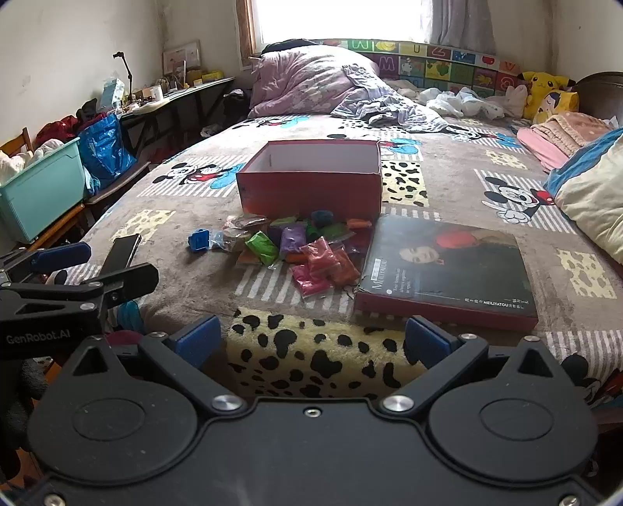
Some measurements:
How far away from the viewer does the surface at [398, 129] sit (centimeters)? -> 106.8 centimeters.
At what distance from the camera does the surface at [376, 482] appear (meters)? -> Roughly 0.036 meters.
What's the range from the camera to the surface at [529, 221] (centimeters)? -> That's 52.8 centimeters.
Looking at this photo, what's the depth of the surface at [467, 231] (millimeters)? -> Close to 462 millimeters.
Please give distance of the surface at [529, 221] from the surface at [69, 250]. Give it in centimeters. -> The distance is about 78.2 centimeters.
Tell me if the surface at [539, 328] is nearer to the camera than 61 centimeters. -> yes
